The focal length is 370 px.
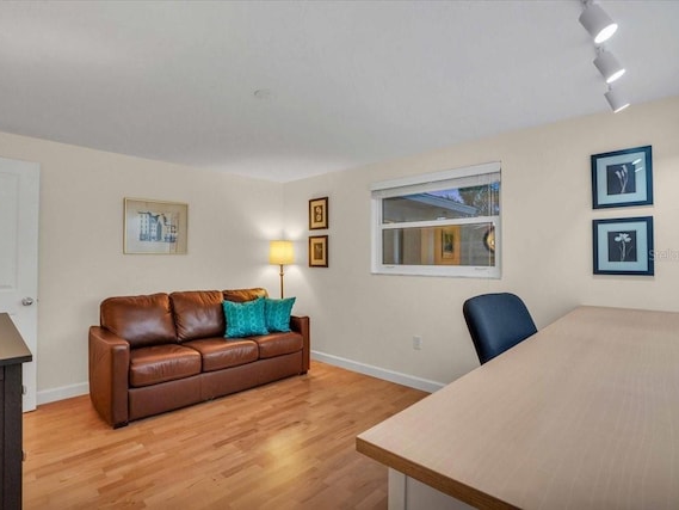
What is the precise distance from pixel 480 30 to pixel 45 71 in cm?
218

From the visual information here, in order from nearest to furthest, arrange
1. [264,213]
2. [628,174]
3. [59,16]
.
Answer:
[59,16], [628,174], [264,213]

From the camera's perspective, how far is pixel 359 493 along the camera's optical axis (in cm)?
193

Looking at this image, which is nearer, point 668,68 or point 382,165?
point 668,68

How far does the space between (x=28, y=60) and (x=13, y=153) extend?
1511 millimetres

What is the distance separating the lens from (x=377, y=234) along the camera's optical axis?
3.91 metres

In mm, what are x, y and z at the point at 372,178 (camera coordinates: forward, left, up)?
(3866, -339, 786)

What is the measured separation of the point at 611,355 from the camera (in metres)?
1.32

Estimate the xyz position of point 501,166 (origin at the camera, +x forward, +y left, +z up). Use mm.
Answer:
(3001, -1277, 697)

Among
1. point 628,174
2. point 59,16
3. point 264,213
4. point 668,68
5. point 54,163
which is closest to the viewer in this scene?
point 59,16

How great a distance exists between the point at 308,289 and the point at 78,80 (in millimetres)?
3031

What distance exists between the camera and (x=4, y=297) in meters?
2.79

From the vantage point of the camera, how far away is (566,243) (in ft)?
8.84

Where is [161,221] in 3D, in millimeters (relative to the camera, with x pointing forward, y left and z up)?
(3731, 1804, 338)

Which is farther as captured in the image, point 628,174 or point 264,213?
point 264,213

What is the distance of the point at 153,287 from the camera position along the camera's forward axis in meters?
3.68

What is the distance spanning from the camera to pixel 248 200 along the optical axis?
175 inches

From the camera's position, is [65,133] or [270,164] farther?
[270,164]

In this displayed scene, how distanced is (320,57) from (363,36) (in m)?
0.26

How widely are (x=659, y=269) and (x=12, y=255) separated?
178 inches

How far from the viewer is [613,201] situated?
249 centimetres

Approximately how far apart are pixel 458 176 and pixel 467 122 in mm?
589

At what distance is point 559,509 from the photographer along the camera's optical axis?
1.67ft
